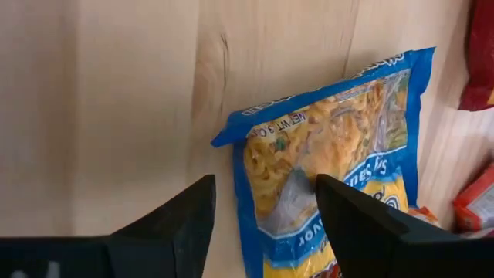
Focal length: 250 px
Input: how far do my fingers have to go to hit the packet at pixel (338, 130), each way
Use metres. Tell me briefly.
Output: 0.031 metres to the right, 0.021 metres up and 0.009 metres forward.
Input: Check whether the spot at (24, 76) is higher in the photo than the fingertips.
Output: Yes.
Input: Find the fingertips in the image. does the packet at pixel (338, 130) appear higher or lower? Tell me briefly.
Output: The packet at pixel (338, 130) is higher in the image.
